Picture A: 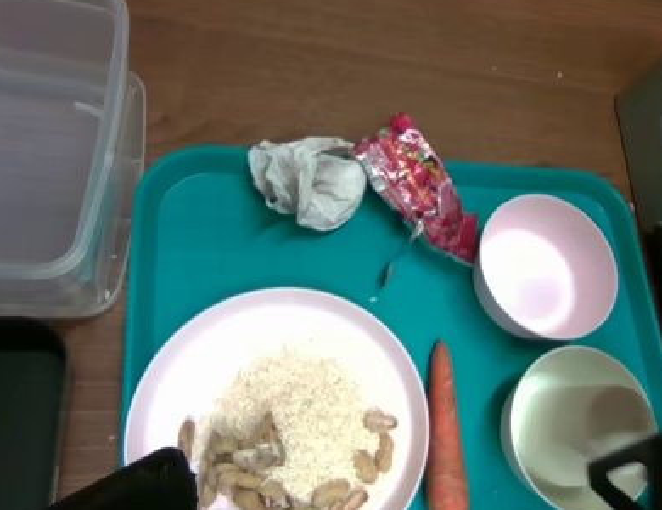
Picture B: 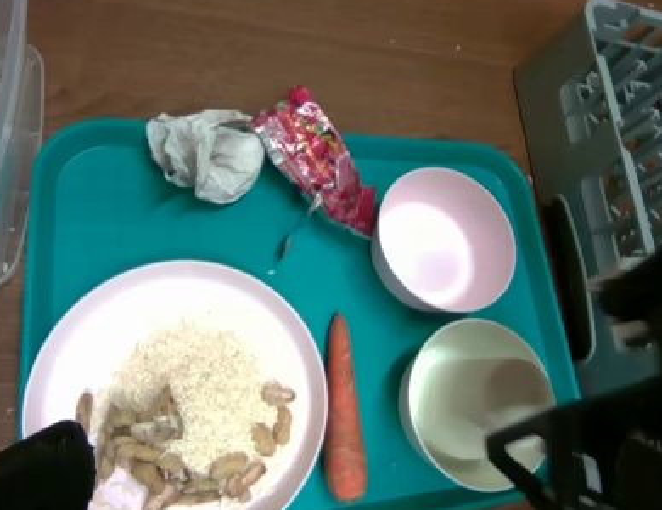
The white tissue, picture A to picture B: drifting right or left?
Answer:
Left.
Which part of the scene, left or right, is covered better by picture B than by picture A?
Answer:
Right.
